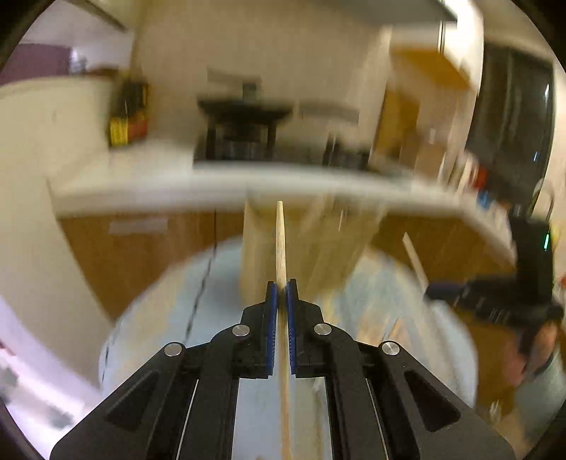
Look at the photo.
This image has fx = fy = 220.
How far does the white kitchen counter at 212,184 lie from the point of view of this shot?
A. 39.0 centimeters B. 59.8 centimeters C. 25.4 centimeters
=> A.
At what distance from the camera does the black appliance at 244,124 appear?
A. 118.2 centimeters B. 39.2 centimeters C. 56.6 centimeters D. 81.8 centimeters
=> C.
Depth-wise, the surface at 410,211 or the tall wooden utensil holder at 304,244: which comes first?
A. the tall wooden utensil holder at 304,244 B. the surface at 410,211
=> A.
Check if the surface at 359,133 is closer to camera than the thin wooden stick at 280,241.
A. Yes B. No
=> B.
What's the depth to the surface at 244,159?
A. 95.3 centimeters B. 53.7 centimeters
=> B.
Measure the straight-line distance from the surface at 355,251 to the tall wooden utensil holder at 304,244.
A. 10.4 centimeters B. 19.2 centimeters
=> A.
